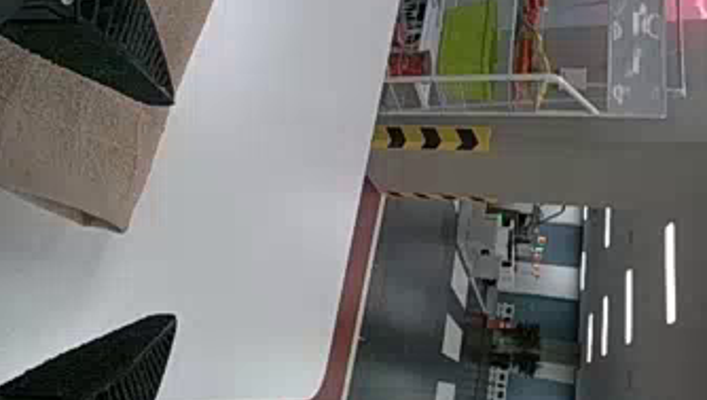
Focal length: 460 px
Question: How far does the spot at pixel x=388, y=119 lie from the point of view of this shot, in cm?
Answer: 246

Question: Work out how far the spot at pixel x=614, y=89 is from the camera's viewpoint. Answer in cm.
Answer: 172

Question: Can you tell if the spot at pixel x=657, y=94 is closer to the camera than the towel at x=66, y=115?
Answer: no

